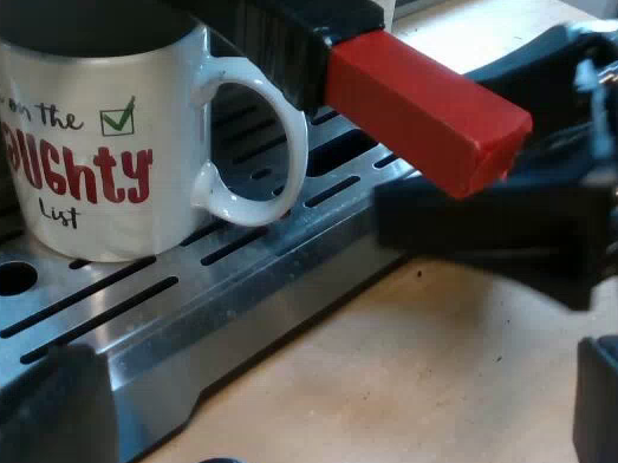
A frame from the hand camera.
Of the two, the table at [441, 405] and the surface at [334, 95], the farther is the table at [441, 405].
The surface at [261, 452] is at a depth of 0.303 metres.
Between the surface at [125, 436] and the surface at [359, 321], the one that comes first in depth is the surface at [125, 436].
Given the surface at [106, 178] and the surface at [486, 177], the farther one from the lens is the surface at [106, 178].
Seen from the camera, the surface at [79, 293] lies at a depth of 0.288 metres.
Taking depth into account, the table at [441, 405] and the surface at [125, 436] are 0.140 metres apart.
